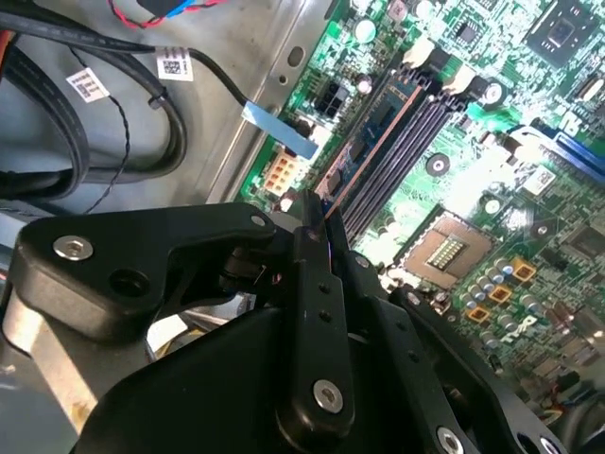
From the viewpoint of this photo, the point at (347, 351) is 7.6 centimeters away.
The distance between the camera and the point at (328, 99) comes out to 16.0 centimeters.
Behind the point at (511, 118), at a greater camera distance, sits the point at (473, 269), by 4.1 centimeters.
